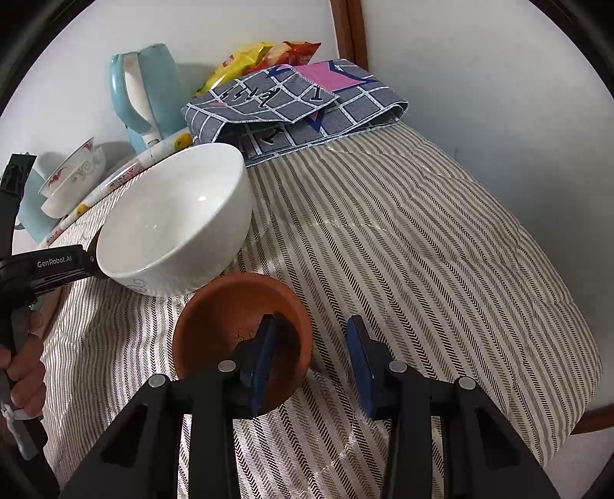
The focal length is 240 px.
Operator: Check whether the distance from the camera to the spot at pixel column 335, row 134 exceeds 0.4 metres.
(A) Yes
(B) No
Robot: B
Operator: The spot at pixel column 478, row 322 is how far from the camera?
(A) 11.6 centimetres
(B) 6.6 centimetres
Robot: A
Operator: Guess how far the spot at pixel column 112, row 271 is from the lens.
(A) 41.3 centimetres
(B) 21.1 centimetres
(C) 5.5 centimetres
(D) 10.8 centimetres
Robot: D
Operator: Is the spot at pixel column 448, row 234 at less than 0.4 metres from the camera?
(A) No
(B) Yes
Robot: B
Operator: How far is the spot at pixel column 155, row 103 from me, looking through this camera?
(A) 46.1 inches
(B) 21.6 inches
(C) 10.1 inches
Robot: C
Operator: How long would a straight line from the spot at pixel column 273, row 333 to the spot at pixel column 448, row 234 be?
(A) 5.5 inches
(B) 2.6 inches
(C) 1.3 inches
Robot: A
